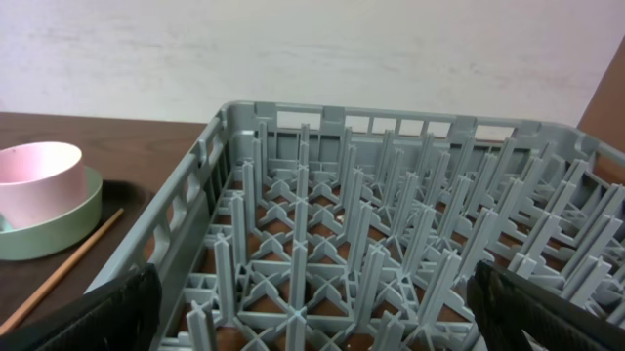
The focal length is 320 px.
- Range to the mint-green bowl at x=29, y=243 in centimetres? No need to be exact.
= 28
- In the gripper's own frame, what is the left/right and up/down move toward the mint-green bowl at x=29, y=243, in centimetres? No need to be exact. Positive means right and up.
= (-25, -10)
